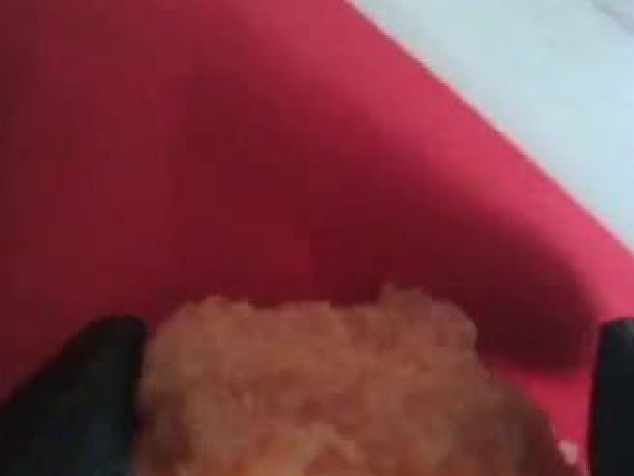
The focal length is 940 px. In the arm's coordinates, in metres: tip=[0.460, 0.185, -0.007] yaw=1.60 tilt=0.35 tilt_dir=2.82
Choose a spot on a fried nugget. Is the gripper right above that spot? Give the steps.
Fried nugget: pixel (352, 440)
Going straight down, the gripper lands at: (379, 390)
Offset right in the image ≈ -0.005 m
Offset up in the image ≈ -0.002 m
Image right, in the arm's axes = (cos(yaw), sin(yaw)) = (cos(1.60), sin(1.60)) = (-0.029, 1.000)
Image up, in the arm's axes = (-sin(yaw), cos(yaw)) = (-1.000, -0.029)
Move = offset right · image right + offset up · image up = -0.005 · (-0.029, 1.000) + (-0.002) · (-1.000, -0.029) = (0.002, -0.005) m
New position = tip + move = (0.460, 0.185) + (0.002, -0.005) = (0.462, 0.180) m
Distance to move = √(0.002² + (-0.005)²) = 0.005 m
Lined up (within 0.02 m)? 0.005 < 0.02, so yes
